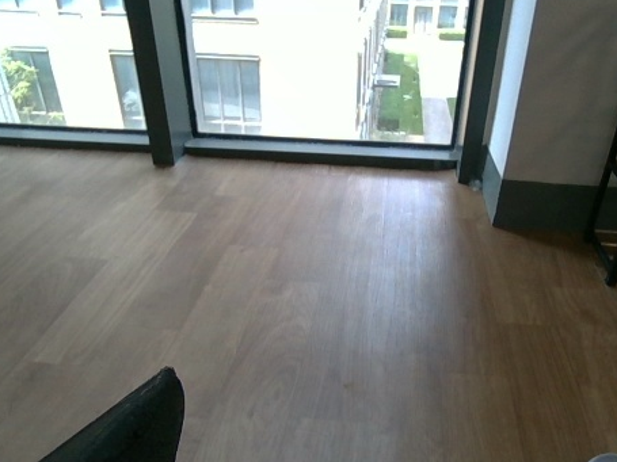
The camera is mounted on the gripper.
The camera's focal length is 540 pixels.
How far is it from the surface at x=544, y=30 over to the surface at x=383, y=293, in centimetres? 59.5 cm.
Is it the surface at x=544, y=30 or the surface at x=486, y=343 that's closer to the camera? The surface at x=486, y=343.
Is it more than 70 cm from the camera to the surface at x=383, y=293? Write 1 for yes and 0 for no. 1
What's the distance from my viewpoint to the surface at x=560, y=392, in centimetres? 73.6 cm.
